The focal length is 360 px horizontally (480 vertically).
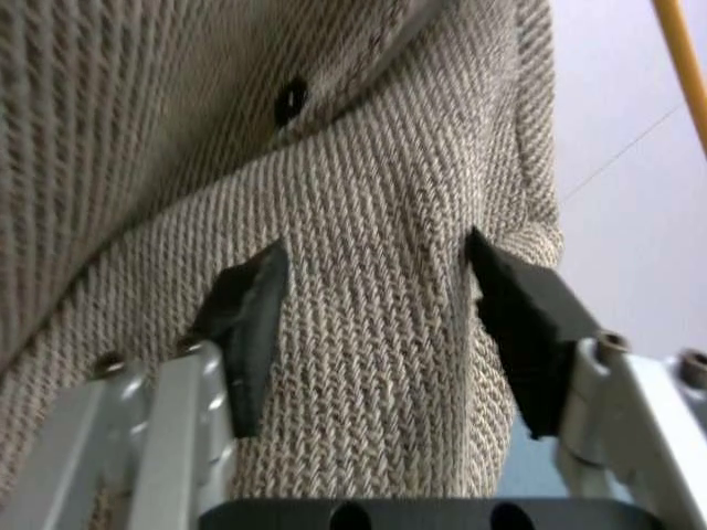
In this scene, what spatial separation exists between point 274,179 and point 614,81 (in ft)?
2.266

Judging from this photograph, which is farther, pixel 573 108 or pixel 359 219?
pixel 573 108

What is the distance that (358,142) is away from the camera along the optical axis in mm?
150

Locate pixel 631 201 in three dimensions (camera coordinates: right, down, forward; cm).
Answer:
(48.2, -8.3, 60.6)

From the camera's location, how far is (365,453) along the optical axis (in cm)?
12.6

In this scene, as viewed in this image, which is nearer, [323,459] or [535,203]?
[323,459]

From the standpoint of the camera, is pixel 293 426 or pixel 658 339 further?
pixel 658 339

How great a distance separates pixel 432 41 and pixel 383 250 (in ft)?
0.244

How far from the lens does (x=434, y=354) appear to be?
0.430ft

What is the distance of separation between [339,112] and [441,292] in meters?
0.074

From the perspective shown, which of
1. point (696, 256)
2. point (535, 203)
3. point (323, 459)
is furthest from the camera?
point (696, 256)

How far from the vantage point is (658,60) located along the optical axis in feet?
1.893

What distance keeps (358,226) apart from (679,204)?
0.692 metres

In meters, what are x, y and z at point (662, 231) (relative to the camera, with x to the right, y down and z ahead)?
(0.516, -0.043, 0.584)

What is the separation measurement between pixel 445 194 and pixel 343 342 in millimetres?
58

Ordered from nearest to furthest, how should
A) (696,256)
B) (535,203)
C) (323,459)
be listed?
(323,459), (535,203), (696,256)

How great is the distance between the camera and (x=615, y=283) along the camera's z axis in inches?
23.72

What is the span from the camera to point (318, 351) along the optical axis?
0.440 feet

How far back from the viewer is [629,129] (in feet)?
1.985

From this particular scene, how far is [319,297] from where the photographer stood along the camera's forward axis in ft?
0.458

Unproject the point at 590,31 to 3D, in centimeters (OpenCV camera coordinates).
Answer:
(41.3, -30.1, 60.7)

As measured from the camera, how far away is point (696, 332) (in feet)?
1.803

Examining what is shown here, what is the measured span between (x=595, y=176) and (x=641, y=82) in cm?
12.6
